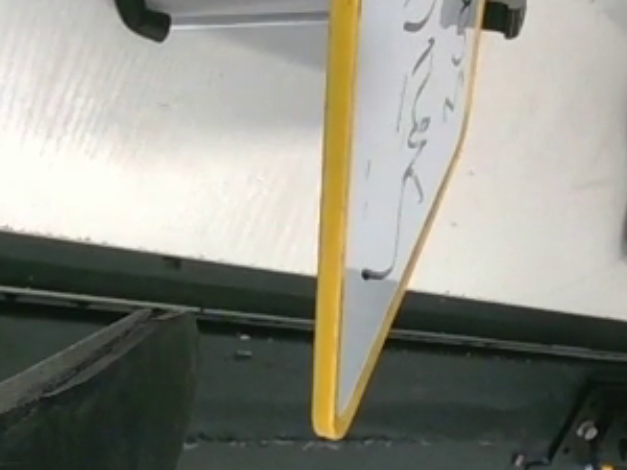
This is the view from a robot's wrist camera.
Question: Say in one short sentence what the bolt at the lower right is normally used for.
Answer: It is normally used to fasten parts together.

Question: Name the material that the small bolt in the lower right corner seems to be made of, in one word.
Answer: Metal

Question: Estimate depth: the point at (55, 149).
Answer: ~35.5 centimeters

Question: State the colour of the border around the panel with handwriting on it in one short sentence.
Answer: The border is yellow.

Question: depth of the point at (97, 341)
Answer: ~12.9 centimeters

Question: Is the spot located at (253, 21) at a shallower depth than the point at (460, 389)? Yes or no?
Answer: Yes

